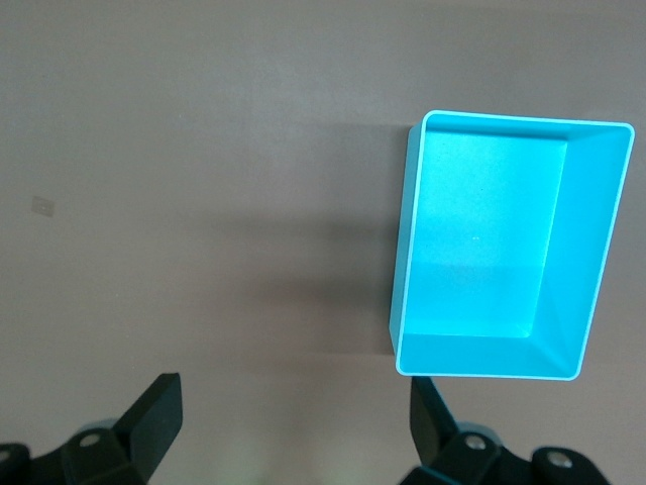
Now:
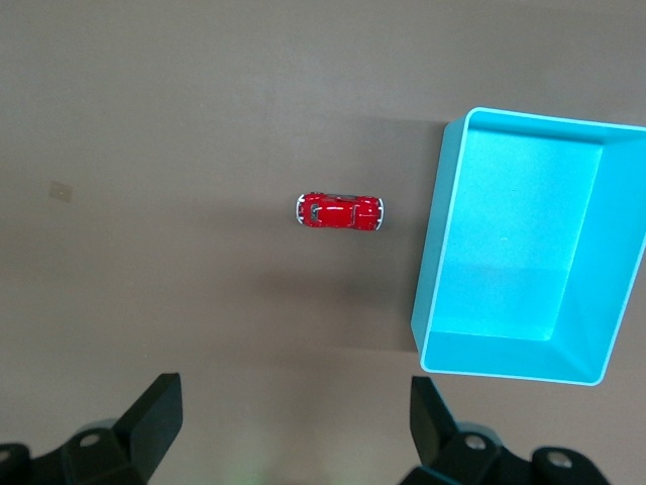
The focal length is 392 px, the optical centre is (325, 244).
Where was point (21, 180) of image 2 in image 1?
[1, 197]
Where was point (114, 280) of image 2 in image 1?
[97, 293]
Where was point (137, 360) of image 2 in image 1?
[124, 372]
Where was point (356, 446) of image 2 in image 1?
[347, 451]
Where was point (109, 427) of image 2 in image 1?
on the gripper
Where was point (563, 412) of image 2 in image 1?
[552, 410]
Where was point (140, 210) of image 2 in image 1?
[121, 223]
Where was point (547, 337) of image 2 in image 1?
[527, 334]
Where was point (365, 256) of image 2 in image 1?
[347, 260]
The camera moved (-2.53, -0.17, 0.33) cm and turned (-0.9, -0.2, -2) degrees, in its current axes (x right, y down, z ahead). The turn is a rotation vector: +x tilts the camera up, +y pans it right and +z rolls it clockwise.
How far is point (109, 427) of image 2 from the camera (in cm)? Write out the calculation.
In image 1: it moves with the camera, so can't triangulate
Estimated depth ≈ 11.3 cm
